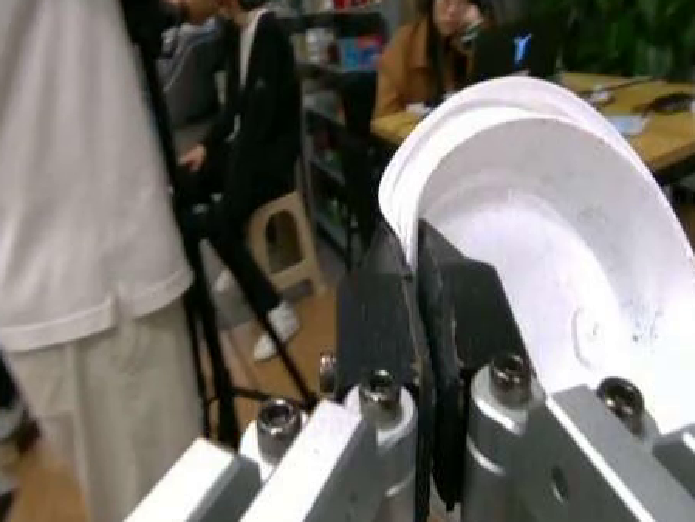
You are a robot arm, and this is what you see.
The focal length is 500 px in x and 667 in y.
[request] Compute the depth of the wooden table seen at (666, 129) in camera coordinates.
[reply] 127 cm or so.
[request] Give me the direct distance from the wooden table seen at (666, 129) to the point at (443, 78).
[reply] Somewhere around 90 cm.
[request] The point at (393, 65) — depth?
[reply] Approximately 203 cm.
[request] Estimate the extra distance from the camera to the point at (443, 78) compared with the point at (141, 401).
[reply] 122 cm farther.
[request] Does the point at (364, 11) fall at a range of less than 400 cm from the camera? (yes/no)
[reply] Yes
